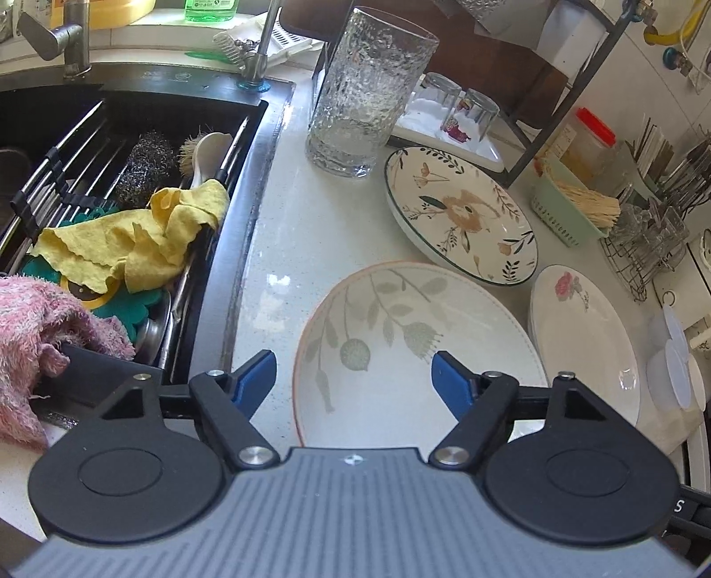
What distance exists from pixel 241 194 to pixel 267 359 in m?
0.180

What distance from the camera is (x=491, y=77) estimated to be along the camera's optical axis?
38.1cm

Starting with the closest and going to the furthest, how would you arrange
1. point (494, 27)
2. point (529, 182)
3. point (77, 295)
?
point (77, 295) < point (494, 27) < point (529, 182)

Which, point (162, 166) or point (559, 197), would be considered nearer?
point (162, 166)

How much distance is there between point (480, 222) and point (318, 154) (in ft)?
0.612

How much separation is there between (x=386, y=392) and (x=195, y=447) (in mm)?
163

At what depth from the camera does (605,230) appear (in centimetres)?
38.7

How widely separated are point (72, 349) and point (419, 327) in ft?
0.777

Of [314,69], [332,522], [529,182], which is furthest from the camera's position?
[529,182]

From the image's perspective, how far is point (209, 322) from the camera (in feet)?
0.640

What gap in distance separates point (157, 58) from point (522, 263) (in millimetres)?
576

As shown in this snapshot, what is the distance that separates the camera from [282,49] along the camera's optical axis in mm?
375

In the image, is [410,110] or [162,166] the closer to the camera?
[162,166]

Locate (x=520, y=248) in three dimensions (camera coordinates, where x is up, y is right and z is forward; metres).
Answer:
(0.034, 0.180, 0.332)

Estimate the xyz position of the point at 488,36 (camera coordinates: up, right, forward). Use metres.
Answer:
(0.271, 0.148, 0.276)

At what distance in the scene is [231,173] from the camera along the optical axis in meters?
0.293

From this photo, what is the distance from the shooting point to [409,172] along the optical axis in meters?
0.343

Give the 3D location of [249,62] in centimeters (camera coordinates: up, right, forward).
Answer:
(28.1, -13.6, 34.8)

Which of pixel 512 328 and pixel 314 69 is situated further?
pixel 314 69

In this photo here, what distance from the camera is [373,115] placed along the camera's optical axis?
10.34 inches

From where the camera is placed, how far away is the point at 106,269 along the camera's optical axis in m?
0.250

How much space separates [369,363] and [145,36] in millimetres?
584

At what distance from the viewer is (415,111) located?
1.325 feet
